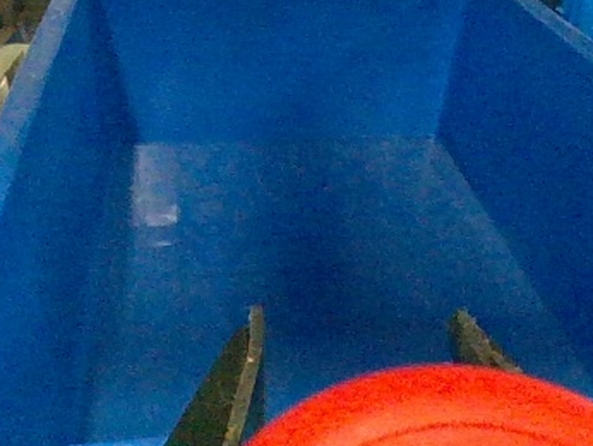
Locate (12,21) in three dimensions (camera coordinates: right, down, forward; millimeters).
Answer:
(-412, -295, 998)

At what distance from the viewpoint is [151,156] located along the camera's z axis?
635 mm

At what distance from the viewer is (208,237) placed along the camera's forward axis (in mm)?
550

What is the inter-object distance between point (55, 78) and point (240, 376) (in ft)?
1.14

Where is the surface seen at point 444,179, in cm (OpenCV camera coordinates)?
(13.5, -4.0, 62.6)

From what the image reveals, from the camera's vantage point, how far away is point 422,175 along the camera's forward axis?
627mm

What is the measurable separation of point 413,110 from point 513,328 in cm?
25.9

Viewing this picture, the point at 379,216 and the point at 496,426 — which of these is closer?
the point at 496,426

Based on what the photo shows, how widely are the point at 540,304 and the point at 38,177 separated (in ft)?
1.15

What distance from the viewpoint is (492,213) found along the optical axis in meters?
0.57

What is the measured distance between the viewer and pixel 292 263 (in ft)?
1.74

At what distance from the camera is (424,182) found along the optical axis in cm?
62.0

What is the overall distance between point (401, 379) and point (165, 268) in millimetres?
458

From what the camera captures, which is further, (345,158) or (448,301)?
(345,158)

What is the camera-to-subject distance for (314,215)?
1.898 ft

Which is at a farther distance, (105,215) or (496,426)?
(105,215)

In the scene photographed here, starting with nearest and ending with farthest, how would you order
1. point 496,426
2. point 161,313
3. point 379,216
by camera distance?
point 496,426, point 161,313, point 379,216

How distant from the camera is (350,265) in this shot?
532 mm

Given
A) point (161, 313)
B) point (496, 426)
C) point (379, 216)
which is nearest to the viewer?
point (496, 426)

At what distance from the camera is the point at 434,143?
2.197 ft

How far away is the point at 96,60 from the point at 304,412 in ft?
1.66

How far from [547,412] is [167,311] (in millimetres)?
417

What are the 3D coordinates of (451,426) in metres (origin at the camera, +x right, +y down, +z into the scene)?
(0.018, 0.024, 0.082)
